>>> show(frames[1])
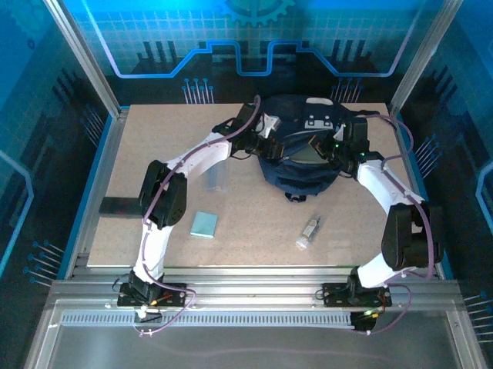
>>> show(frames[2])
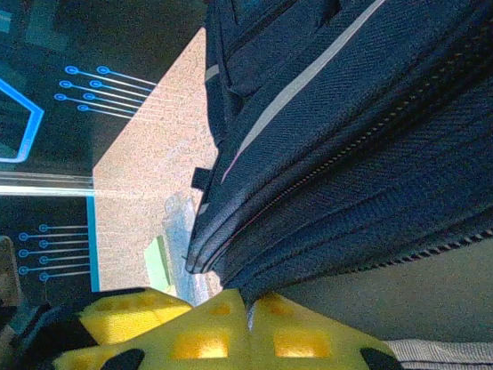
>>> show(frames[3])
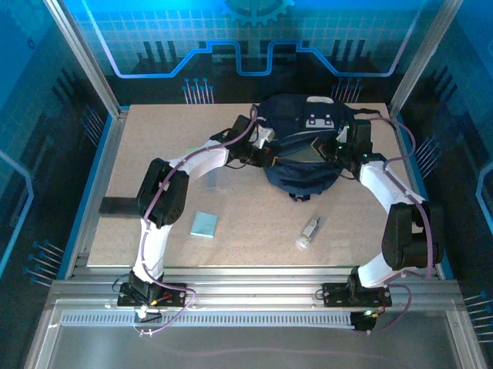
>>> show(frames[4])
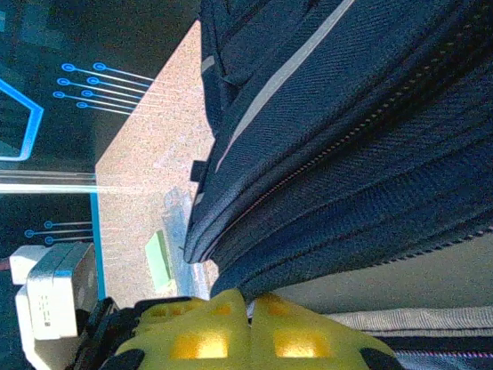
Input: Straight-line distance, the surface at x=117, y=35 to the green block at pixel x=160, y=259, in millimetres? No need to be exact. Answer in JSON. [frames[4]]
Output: {"result_mm": 313}
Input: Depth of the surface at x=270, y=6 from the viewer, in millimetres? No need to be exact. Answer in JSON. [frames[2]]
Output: {"result_mm": 271}
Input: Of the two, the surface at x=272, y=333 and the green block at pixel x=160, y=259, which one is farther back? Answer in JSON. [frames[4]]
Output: {"result": "green block at pixel x=160, y=259"}
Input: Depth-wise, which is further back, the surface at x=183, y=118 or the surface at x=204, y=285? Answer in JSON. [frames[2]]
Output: {"result": "surface at x=183, y=118"}
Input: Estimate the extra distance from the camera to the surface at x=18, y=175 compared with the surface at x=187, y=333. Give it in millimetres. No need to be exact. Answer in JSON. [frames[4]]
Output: {"result_mm": 697}
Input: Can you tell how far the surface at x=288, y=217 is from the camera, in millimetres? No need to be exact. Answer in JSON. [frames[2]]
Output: {"result_mm": 94}
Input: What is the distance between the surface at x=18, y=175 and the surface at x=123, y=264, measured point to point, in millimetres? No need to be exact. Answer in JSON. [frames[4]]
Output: {"result_mm": 343}
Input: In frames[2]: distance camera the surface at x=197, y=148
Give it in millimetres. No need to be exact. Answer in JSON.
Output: {"result_mm": 454}
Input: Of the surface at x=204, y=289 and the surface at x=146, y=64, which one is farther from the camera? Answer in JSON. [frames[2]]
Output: {"result": "surface at x=146, y=64"}
